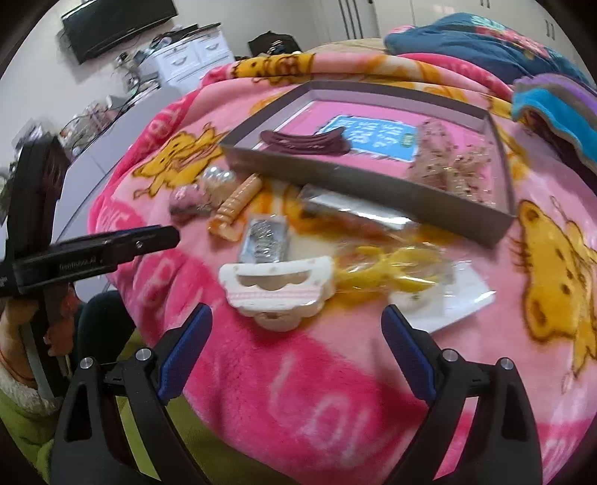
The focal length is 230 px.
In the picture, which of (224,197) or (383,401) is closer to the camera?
(383,401)

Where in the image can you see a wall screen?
(115, 26)

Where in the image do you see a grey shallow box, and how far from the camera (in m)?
[373, 186], 0.168 m

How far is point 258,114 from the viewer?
0.906ft

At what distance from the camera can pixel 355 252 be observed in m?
0.17

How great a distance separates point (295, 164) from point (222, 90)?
1.280 feet

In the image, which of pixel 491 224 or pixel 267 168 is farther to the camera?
pixel 267 168

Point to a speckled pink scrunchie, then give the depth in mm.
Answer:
(440, 160), 160 mm

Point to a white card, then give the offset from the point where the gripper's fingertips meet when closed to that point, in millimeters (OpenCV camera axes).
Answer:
[463, 298], offset (99, -5, -21)

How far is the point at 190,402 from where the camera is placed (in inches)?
5.20

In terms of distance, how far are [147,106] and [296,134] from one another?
3.663 feet

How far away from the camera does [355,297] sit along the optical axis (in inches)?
5.82

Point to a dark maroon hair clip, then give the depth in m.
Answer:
[304, 143], 0.245 m

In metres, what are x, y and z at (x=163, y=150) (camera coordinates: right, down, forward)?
(-0.272, -0.194, 0.378)

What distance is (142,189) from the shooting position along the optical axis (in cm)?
30.8

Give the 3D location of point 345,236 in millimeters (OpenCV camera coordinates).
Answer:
(38, -8, 176)

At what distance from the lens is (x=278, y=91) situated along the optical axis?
1.380ft

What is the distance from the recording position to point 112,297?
0.22 m

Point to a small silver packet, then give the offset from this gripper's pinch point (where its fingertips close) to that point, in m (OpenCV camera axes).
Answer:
[265, 243], offset (-0.024, -0.039, 0.037)

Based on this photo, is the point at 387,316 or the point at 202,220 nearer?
the point at 387,316

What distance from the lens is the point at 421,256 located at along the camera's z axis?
0.428 feet

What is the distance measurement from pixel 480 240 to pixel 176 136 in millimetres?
531

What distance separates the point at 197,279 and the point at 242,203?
8.3 cm
